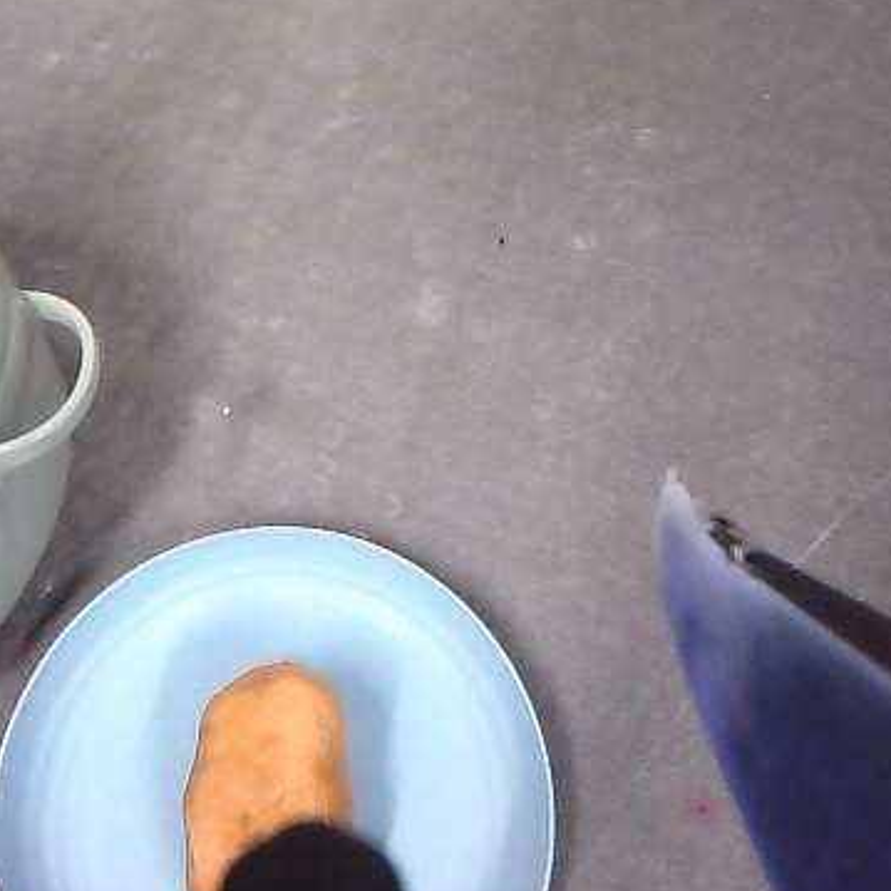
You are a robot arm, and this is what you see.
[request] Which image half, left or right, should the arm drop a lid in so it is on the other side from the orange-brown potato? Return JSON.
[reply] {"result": "right"}
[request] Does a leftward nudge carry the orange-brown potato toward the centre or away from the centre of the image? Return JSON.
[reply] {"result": "away from the centre"}
